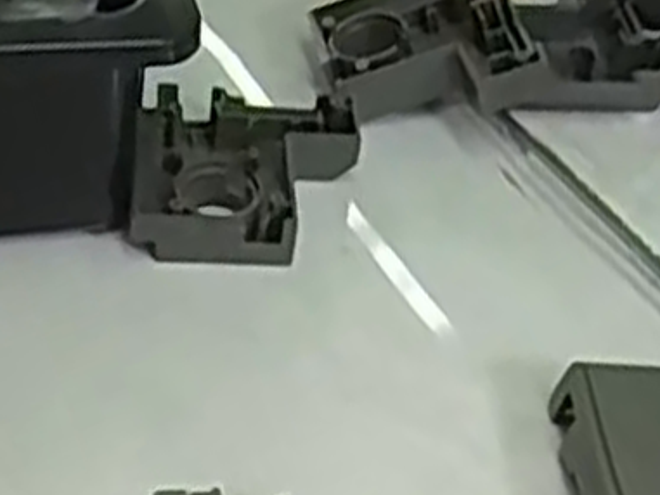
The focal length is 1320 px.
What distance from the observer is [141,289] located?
1.441 ft

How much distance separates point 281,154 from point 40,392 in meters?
0.140

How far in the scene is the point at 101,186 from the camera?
44.6cm

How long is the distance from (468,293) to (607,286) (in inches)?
1.97

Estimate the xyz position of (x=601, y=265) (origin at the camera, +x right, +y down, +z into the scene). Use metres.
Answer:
(0.097, 0.007, 0.480)

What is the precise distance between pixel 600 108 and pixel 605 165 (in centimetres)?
3.2

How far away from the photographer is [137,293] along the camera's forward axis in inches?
17.20

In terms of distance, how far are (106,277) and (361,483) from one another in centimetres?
11.8

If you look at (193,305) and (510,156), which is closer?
(193,305)

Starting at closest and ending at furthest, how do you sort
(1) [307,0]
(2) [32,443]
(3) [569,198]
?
1. (2) [32,443]
2. (3) [569,198]
3. (1) [307,0]

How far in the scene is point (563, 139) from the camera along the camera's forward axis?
54.3 centimetres

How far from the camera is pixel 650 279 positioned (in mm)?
478

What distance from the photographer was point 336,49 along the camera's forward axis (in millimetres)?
534

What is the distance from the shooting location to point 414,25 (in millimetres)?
545

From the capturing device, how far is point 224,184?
1.562ft

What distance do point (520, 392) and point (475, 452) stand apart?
3.1 cm

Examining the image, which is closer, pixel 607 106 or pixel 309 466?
pixel 309 466

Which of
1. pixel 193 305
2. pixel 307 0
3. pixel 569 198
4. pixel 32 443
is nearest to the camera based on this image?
pixel 32 443

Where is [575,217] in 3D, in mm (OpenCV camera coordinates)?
(92, -11, 505)

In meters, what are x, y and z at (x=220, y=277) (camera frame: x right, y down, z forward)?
(-0.037, 0.010, 0.450)

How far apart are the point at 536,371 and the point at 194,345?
0.112 m

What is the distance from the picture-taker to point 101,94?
40.7cm
